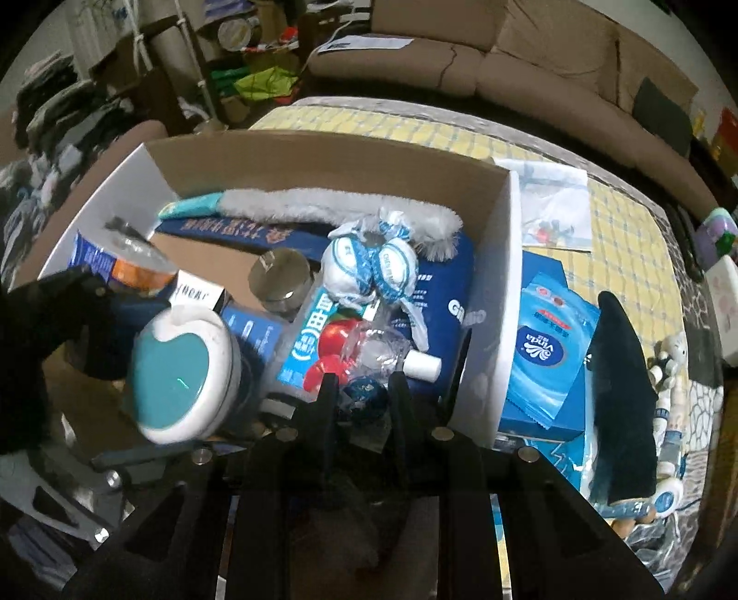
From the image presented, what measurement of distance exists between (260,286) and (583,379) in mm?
229

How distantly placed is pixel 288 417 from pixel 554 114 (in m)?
1.01

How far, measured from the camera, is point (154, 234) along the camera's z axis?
0.30 meters

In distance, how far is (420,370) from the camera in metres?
0.14

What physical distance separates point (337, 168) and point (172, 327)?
0.16 m

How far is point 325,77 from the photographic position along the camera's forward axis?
0.77m

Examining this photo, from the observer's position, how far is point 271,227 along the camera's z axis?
0.816ft

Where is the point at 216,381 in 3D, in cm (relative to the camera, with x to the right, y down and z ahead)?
(-6.4, 3.3, 11.0)

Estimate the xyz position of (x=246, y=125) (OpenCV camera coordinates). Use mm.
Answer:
(-600, -943, 1172)

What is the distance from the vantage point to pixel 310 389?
0.16 m

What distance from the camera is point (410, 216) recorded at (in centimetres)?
17.5

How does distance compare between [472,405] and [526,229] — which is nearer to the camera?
[472,405]

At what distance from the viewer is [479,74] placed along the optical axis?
1.999 feet

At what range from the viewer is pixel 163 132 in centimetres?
56.2

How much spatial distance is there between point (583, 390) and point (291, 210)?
255 mm

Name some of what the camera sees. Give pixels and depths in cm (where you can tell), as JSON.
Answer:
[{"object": "clear bottle", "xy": [382, 346]}, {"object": "small blue foil-wrapped ball", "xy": [364, 398], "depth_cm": 13.2}, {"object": "metal tin", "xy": [279, 279], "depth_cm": 19.8}, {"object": "dark brush", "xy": [618, 378]}, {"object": "grey fluffy duster", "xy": [341, 207], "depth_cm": 20.7}, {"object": "Vinda wipes pack", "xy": [544, 350], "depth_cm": 15.0}]

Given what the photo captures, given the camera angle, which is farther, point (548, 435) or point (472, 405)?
point (548, 435)
